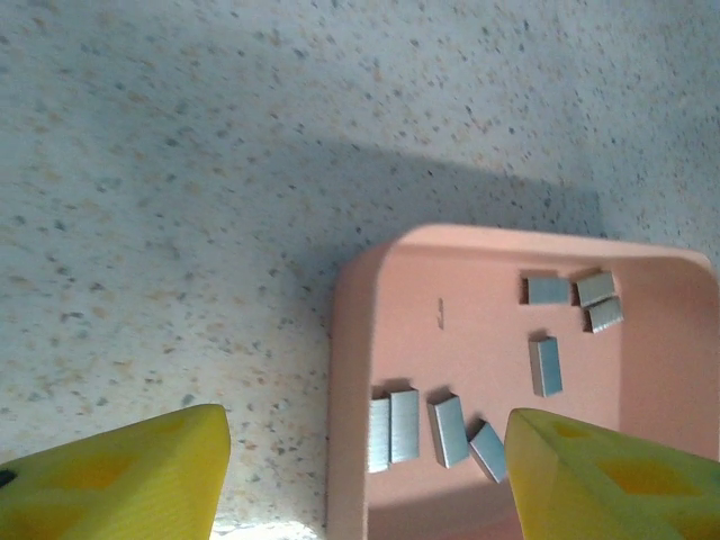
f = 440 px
**Question:** The table located at x=169, y=169 is how far from the camera? Measure in centimetres. Roughly is fine. Spell it out.
**Answer:** fourteen centimetres

**Question:** Can you tell how far point x=668, y=162 is from the camera? Measure in centimetres. Roughly is fine. Spell it out.
**Answer:** twenty-six centimetres

**Question:** In three-dimensional space, how far apart are the table located at x=169, y=169 and point x=624, y=446? Measure in centimetres. Roughly is fine. Spell it out.
**Answer:** fourteen centimetres

**Question:** Estimate the camera's range to point x=624, y=446. Measure in centimetres. Roughly is fine. Spell it out.
**Answer:** seven centimetres

